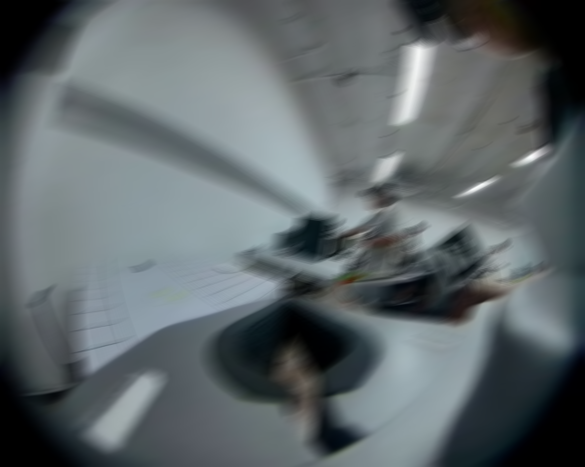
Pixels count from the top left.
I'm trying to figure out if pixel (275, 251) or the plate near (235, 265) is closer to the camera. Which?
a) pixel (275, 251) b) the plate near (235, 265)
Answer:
b)
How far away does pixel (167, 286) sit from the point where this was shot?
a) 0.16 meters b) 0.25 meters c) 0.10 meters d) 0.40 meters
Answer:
d)
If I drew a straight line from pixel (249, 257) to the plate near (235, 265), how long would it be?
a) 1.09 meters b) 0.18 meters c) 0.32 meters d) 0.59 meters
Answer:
d)
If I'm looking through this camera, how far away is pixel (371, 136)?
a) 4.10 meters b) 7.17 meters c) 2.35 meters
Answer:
c)
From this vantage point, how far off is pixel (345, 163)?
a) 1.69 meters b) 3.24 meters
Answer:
b)
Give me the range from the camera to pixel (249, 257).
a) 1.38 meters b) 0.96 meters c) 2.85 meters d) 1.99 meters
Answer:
a)
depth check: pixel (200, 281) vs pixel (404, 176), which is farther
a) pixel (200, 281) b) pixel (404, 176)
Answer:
b)
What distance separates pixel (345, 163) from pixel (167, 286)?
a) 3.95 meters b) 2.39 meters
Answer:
a)
